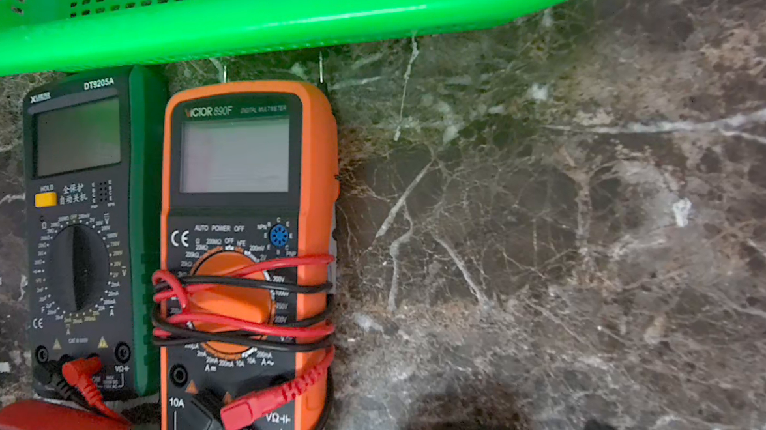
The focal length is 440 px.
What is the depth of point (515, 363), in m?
0.20
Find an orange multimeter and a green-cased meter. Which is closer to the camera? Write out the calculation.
Orange multimeter: pixel (244, 329), depth ≈ 17.7 cm
Green-cased meter: pixel (96, 114), depth ≈ 24.6 cm
Comparison: 17.7 < 24.6
Answer: orange multimeter
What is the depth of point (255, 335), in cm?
19.0
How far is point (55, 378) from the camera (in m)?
0.23
